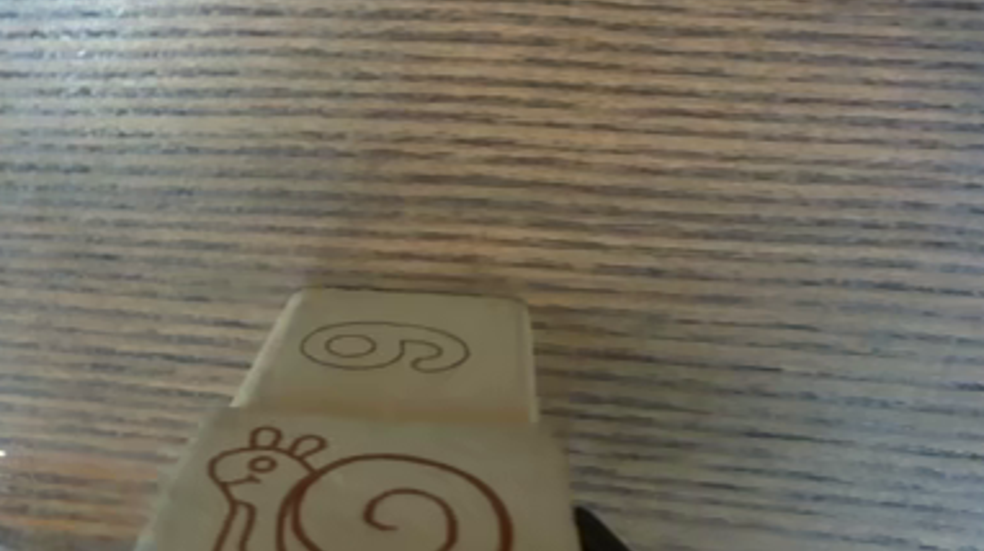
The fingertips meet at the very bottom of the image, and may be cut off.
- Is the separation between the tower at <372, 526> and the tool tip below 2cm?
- No.
